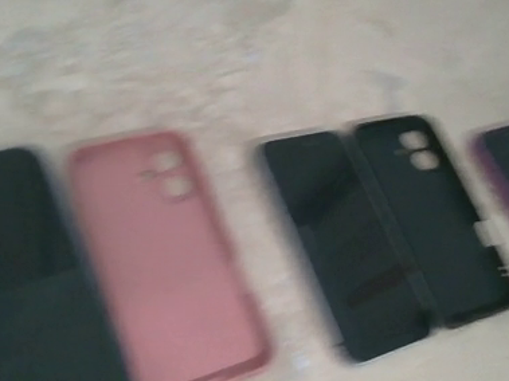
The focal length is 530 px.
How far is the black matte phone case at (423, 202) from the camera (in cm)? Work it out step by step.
Real size: about 15.1 cm
Edges: (381, 120), (483, 316)
Size in the image = sqrt((483 - 381)^2 + (316 - 120)^2) = 221 px
Distance = focal length * real size / size in the image = 530 * 15.1 / 221 = 36.2 cm
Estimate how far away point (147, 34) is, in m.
0.350
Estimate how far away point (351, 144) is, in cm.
35.4
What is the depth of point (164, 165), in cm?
30.8
